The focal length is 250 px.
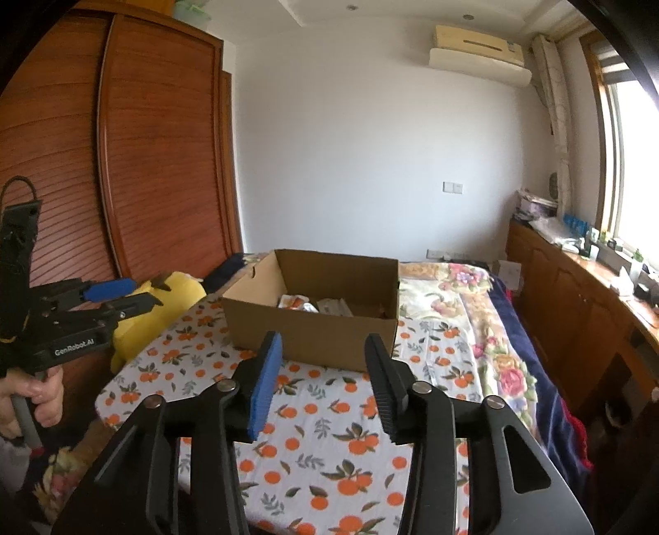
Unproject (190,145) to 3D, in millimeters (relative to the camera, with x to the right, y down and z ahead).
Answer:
(-611, -587, 956)

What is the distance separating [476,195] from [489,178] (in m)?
0.196

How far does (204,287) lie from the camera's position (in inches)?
42.40

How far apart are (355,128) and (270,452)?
6.925 ft

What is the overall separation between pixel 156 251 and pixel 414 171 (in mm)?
1868

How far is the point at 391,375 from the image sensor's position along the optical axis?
0.283 feet

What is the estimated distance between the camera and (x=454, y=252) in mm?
2025

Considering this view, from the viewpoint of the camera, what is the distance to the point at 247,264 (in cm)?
136.3

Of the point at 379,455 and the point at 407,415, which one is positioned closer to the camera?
the point at 407,415

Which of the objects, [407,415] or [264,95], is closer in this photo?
[407,415]

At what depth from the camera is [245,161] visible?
2.154 m

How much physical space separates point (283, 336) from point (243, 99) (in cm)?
235.9

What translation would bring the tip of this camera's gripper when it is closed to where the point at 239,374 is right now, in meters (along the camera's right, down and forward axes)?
(-0.033, 0.003, -0.041)

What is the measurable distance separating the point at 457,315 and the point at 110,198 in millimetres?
1406

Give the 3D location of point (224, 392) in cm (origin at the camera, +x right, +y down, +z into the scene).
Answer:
(-3.4, 4.1, 7.5)

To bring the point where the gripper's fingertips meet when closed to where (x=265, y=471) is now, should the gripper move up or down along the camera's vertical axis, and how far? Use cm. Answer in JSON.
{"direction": "down", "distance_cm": 22.4}

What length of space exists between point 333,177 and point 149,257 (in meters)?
1.612

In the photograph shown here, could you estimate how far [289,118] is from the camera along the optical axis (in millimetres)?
1893

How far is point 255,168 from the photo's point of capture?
216.4 centimetres

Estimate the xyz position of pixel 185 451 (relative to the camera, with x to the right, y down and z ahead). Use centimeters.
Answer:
(-19.7, 25.8, 25.7)

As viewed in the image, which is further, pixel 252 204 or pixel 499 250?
pixel 252 204

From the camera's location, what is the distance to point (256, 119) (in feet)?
6.405

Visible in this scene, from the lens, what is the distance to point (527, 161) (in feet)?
4.868

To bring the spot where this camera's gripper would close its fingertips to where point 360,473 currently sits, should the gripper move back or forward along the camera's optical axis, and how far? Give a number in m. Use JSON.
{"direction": "forward", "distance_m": 0.117}

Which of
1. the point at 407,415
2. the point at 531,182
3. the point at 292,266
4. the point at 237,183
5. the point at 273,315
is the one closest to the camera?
the point at 407,415

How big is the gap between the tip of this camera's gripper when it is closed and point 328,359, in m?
0.312

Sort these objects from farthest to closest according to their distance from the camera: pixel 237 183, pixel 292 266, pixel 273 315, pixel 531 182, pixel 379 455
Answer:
pixel 237 183 → pixel 531 182 → pixel 292 266 → pixel 273 315 → pixel 379 455
